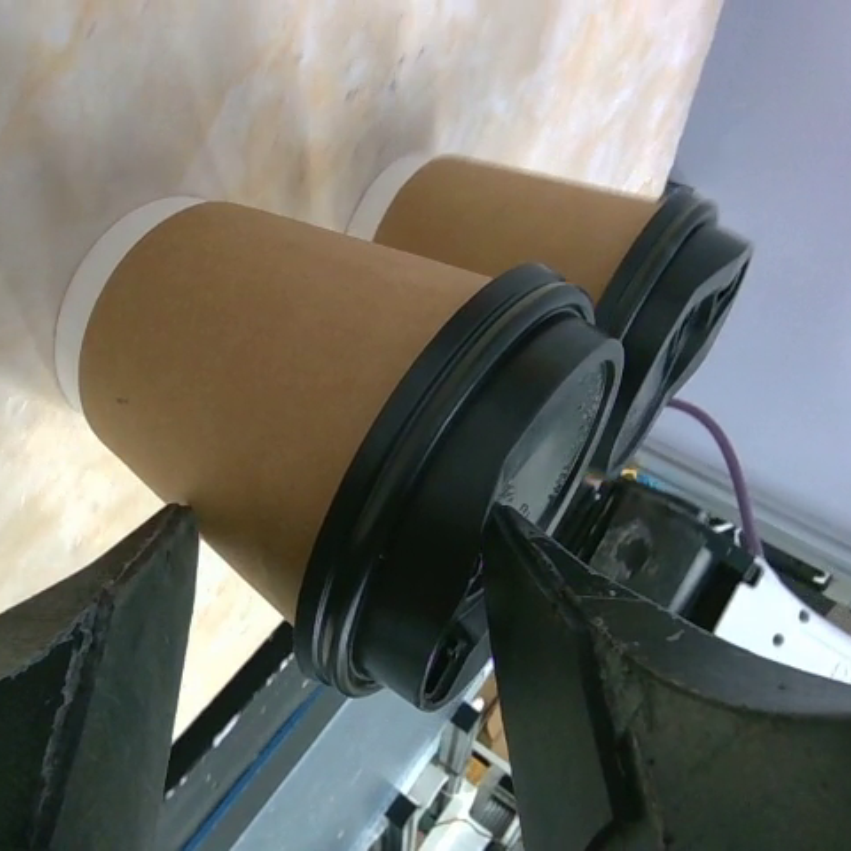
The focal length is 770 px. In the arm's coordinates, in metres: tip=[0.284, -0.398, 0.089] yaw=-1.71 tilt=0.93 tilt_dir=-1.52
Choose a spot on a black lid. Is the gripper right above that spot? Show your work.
Black lid: pixel (488, 424)
Spot straight below the gripper: (93, 383)
Gap right in the image ≈ 0.009 m
Gap up in the image ≈ 0.033 m, after correcting for the viewing angle (in raw pixels, the point is below the landing spot)
Image right, in the arm's axes = (cos(yaw), sin(yaw)) = (cos(-1.71), sin(-1.71)) = (-0.139, -0.990)
Image up, in the arm's axes = (-sin(yaw), cos(yaw)) = (0.990, -0.139)
Move = gap right · image right + gap up · image up = 0.009 · (-0.139, -0.990) + 0.033 · (0.990, -0.139) = (0.031, -0.013) m
Goal = tip + move = (0.284, -0.398) + (0.031, -0.013) = (0.315, -0.411) m
Length of the move = √(0.031² + (-0.013)²) = 0.034 m
Lined up (within 0.02 m)? 0.034 ≥ 0.02, so no
